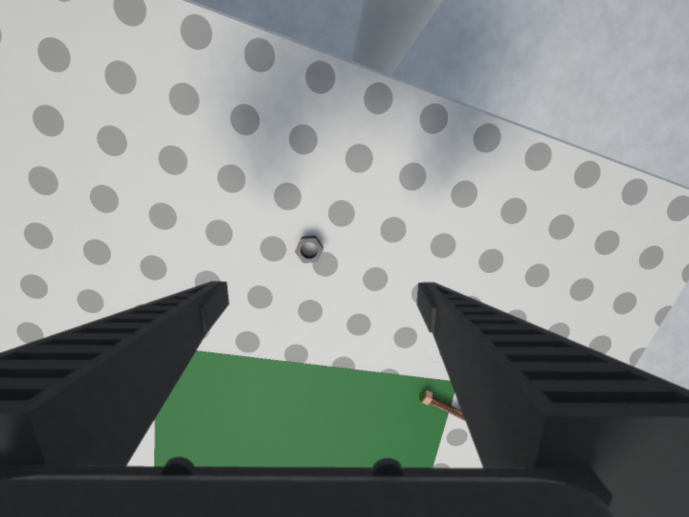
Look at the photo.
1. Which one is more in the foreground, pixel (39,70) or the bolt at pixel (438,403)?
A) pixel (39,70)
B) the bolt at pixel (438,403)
A
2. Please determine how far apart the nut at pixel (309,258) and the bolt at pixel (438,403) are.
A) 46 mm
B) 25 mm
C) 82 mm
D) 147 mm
D
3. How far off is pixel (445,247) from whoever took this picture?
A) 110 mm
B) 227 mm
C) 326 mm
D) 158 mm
B
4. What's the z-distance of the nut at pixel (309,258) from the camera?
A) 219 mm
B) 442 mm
A
